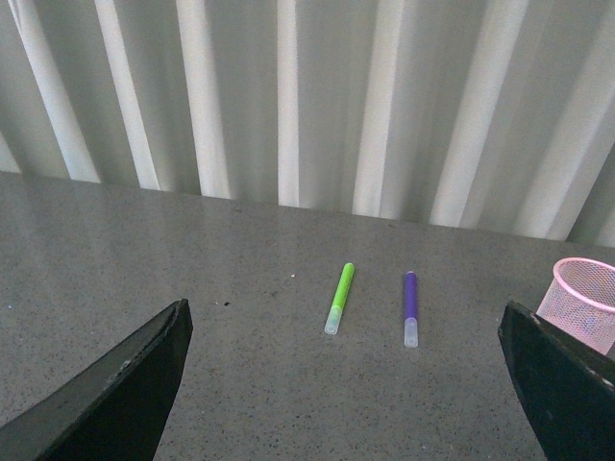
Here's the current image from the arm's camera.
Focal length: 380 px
Between the spot at 548,70 and the spot at 255,439, the one that comes first in depth is the spot at 255,439.
The estimated depth of the spot at 349,63 from the camera is 599 millimeters.
The straight-line distance between the spot at 255,439 and the spot at 548,70 is 622 millimeters.
The image puts the spot at 19,370 at a depth of 399 millimeters.
